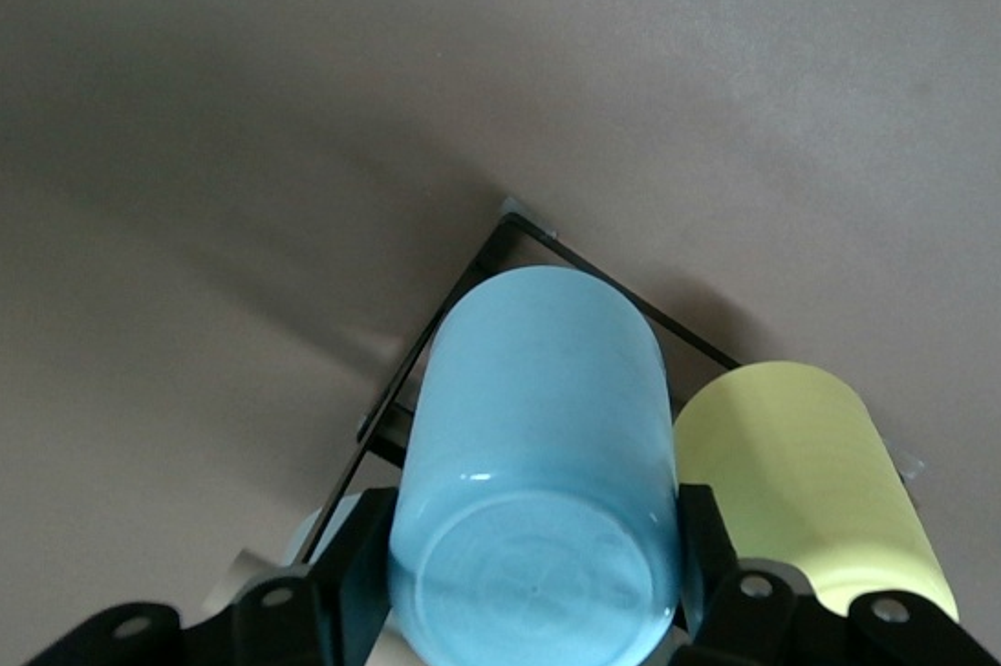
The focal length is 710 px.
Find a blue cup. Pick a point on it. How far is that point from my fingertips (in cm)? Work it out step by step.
Where the fingertips would meet: pixel (539, 517), depth ≈ 16.4 cm
Blue cup: pixel (535, 538), depth ≈ 13.1 cm
Forward = object depth − fingertip depth = 13.1 − 16.4 = -3.3 cm
Right of the fingertips ≈ 0.1 cm
Down from the fingertips ≈ -0.9 cm
Total distance = √(forward² + right² + down²) = √((-3.3)² + 0.1² + (-0.9)²) = 3.4 cm
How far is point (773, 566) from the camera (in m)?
0.12
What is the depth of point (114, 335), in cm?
32.6
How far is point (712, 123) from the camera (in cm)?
29.9
